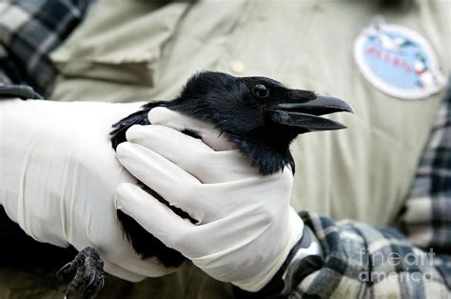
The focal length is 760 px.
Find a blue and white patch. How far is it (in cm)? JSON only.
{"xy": [398, 61], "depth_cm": 66.1}
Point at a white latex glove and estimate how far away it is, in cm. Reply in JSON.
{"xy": [209, 199], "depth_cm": 47.8}
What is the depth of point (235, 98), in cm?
48.3
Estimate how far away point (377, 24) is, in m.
0.695
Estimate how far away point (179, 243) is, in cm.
47.5
